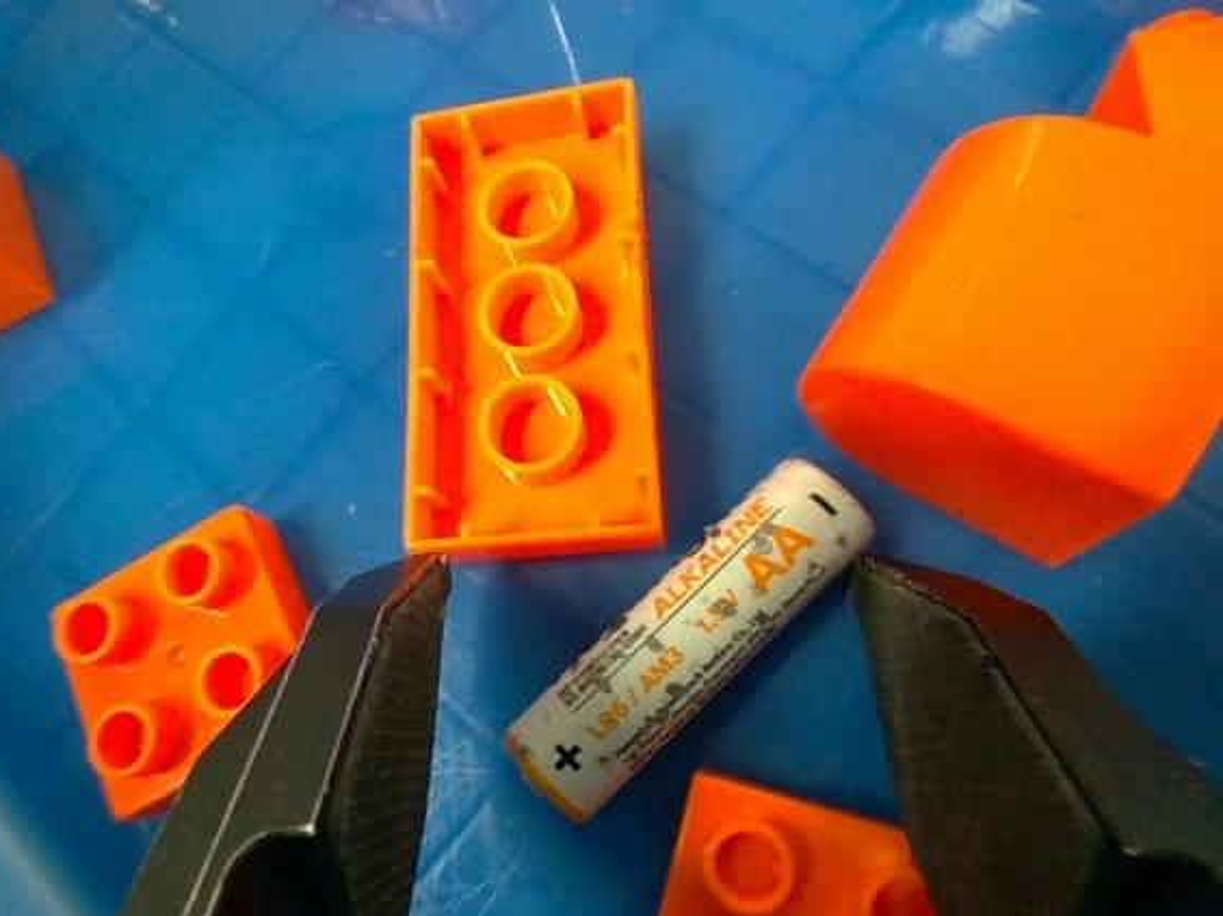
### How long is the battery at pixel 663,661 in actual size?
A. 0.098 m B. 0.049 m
B

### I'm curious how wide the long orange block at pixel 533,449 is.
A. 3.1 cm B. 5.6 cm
A

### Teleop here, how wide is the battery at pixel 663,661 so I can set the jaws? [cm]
1.3 cm

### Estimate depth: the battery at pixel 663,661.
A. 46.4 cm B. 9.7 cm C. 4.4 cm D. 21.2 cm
B

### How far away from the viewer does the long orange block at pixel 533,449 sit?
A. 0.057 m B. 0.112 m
B

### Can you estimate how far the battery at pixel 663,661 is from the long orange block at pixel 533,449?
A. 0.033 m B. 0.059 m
A

